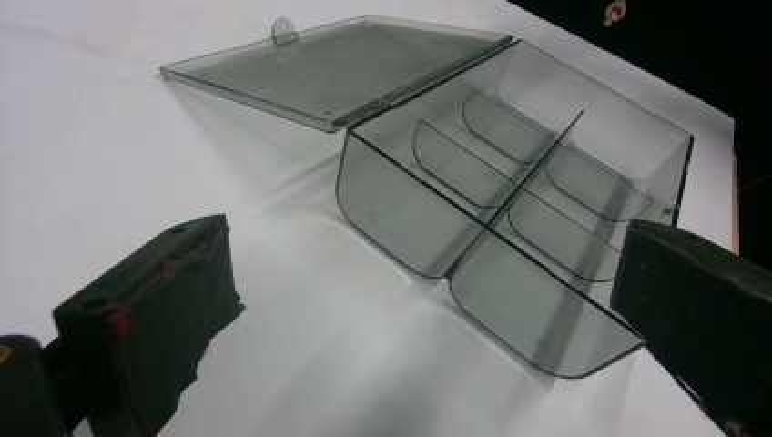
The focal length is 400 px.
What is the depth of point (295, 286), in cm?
15.0
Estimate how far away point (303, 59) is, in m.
0.255
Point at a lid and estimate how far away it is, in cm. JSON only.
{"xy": [339, 55], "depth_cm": 27.1}
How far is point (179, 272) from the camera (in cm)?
6.8
